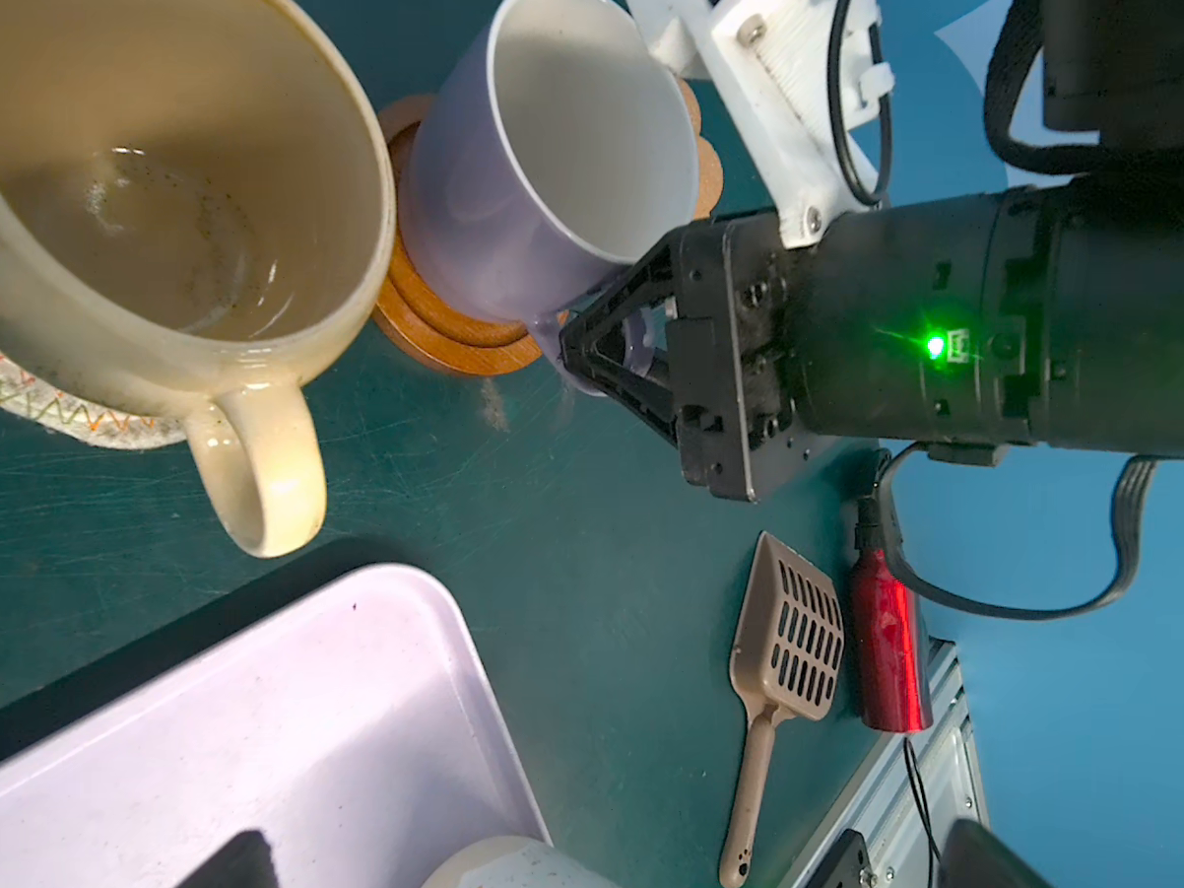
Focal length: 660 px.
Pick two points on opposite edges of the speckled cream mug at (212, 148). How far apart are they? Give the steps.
Real size ≈ 9.9 cm
Edges: (32, 371), (314, 24)
Apparent size = √((314 - 32)² + (371 - 24)²) = 447 px
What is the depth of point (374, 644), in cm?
25.6
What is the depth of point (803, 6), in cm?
16.4
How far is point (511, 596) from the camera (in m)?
0.30
